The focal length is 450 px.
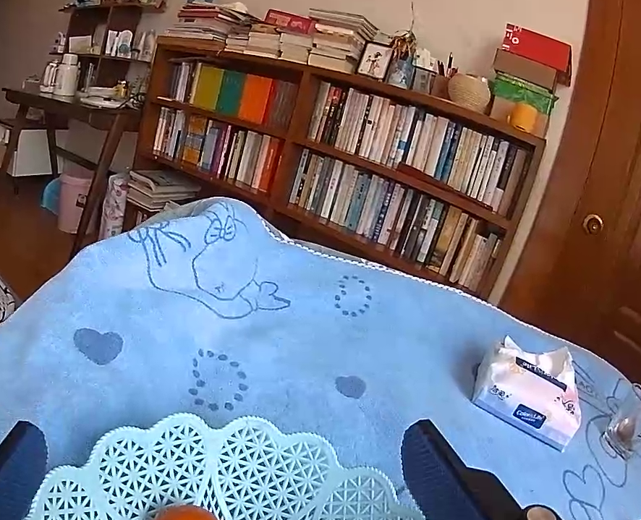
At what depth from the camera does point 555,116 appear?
131.6 cm

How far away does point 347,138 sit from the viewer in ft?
4.998

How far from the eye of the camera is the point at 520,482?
347 mm

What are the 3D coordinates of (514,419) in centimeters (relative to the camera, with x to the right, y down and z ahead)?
(21.3, 15.8, 41.8)

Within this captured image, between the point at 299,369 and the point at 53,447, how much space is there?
237mm

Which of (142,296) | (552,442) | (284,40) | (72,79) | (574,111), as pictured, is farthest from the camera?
(72,79)

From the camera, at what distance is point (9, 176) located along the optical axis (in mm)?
2538

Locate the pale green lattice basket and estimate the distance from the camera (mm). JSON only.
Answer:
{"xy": [276, 479], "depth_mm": 240}

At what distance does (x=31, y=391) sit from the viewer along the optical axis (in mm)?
204

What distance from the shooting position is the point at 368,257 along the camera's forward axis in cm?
150.4

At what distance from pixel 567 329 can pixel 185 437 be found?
1.509 m

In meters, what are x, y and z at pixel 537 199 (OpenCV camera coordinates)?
(0.753, -0.214, 1.396)

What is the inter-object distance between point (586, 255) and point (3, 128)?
136.72 inches

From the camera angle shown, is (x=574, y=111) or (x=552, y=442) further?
(x=574, y=111)

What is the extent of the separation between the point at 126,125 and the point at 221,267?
1770 mm

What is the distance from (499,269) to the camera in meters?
1.331

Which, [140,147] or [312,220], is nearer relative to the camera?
[312,220]

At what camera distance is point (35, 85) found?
7.493 ft
